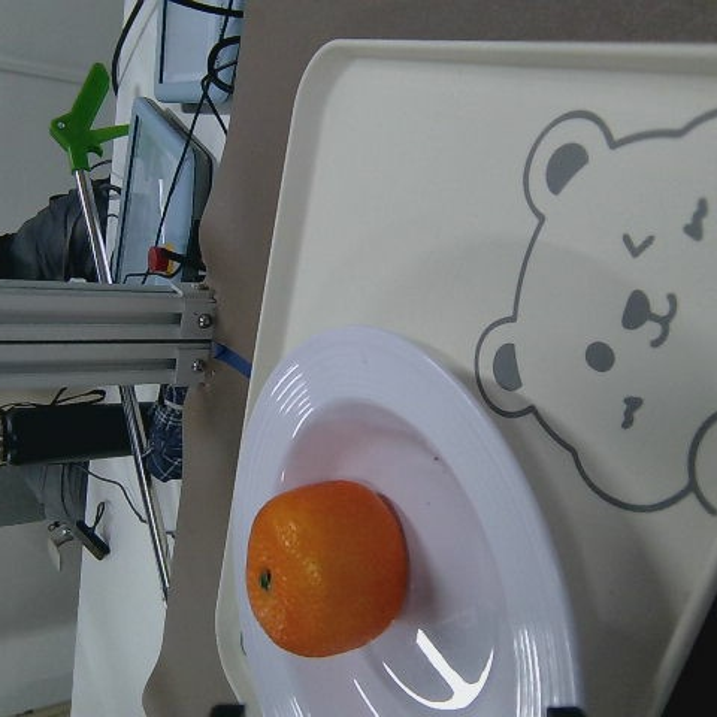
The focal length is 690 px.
1. In the real world, how wide is the orange (cm)?
approximately 6.9 cm
2. If I'm looking through this camera, how far away is the orange (cm)?
approximately 27.1 cm
